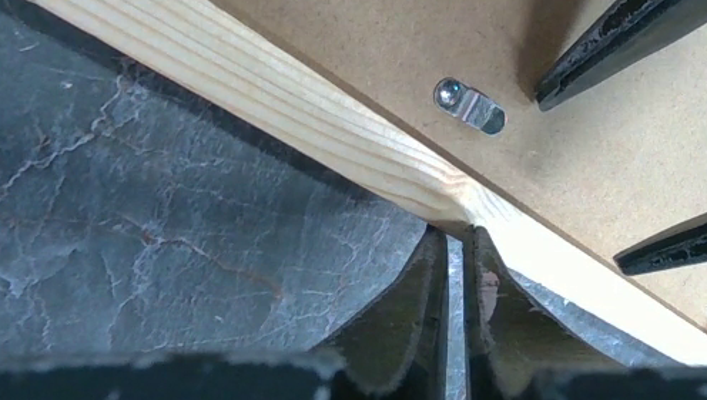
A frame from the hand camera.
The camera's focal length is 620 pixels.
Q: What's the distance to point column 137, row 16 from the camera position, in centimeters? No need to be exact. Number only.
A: 10
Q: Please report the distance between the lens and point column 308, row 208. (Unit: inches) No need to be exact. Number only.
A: 6
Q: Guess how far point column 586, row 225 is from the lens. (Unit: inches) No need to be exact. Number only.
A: 7
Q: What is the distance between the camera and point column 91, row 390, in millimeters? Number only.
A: 37
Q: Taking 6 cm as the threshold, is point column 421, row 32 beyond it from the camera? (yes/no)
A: Yes
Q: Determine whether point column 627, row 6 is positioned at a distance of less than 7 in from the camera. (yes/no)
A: Yes
